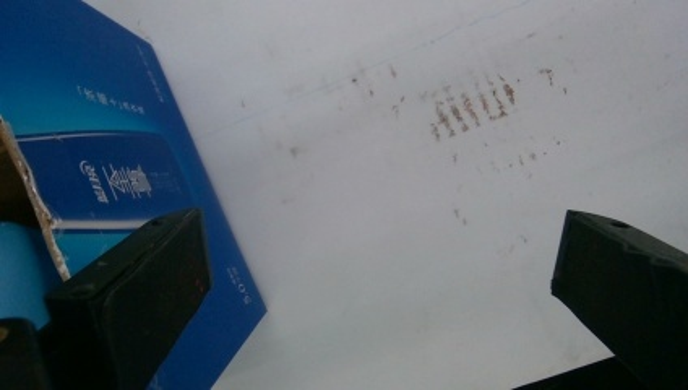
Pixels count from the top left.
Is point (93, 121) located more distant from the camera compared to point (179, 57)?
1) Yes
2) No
2)
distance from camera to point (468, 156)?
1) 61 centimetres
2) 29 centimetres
2)
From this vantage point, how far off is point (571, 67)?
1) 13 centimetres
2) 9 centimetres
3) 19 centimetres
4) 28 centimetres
4)
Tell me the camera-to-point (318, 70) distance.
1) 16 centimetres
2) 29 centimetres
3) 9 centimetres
2)
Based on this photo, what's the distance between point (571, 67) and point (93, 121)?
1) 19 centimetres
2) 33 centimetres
2)
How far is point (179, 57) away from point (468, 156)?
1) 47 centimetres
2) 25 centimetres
2)
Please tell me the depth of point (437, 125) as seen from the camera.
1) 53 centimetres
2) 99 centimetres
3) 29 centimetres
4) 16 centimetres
3)
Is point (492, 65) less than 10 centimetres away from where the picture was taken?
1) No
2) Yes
1)
